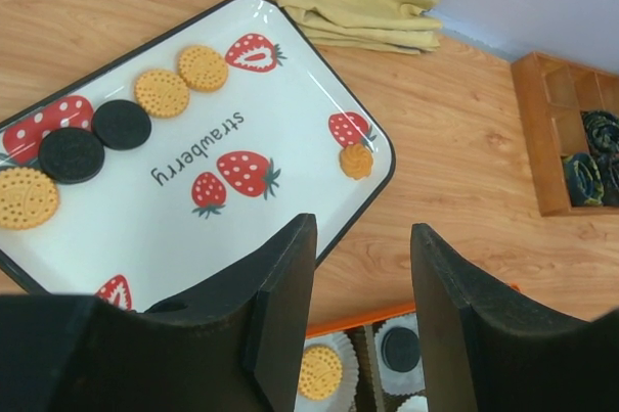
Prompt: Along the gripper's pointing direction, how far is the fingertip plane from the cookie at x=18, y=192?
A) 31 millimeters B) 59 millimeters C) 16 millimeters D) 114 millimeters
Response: D

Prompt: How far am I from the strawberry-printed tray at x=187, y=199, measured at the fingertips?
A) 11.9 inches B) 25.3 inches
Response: A

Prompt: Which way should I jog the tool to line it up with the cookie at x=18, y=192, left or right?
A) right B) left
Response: B

